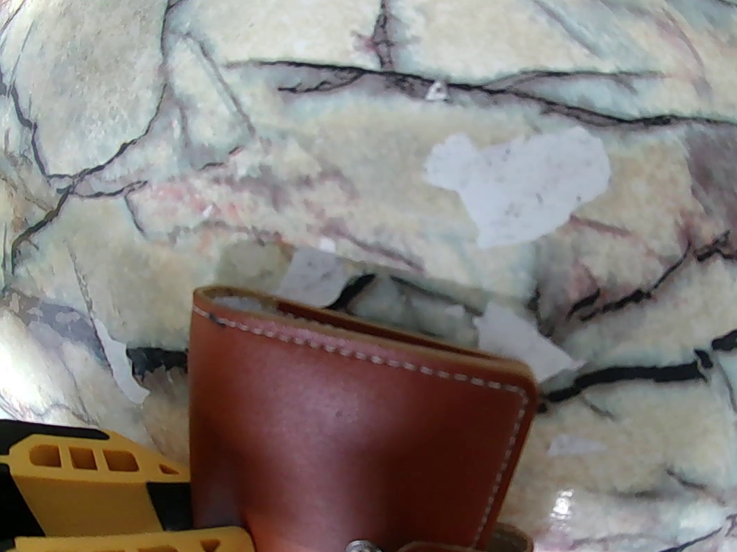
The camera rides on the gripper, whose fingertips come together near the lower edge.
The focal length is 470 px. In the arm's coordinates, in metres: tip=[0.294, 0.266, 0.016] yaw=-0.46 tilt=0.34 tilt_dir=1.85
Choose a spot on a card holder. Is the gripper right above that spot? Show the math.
Card holder: pixel (337, 430)
Spot straight below the gripper: (411, 540)
Error right in the image ≈ -0.014 m
Error up in the image ≈ 0.026 m
Image right, in the arm's axes = (cos(yaw), sin(yaw)) = (cos(-0.46), sin(-0.46)) = (0.896, -0.444)
Image up, in the arm's axes = (-sin(yaw), cos(yaw)) = (0.444, 0.896)
Move = error right · image right + error up · image up = -0.014 · (0.896, -0.444) + 0.026 · (0.444, 0.896) = (-0.001, 0.030) m
Goal = tip + move = (0.294, 0.266) + (-0.001, 0.030) = (0.293, 0.296) m
Length of the move = √((-0.001)² + 0.030²) = 0.030 m
Lined up (within 0.02 m)? 0.030 ≥ 0.02, so no
